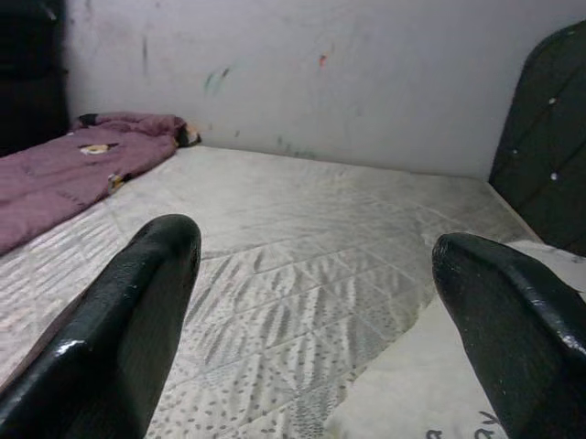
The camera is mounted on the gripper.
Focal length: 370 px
How much distance separates the camera from the point at (256,316)? Answer: 650 mm
How much distance separates the camera from the point at (81,275)? Answer: 717 mm
How much distance separates the camera from the point at (485,230)? Answer: 1035 mm
How much distance separates the camera from the point at (86,232)? Answer: 867 mm
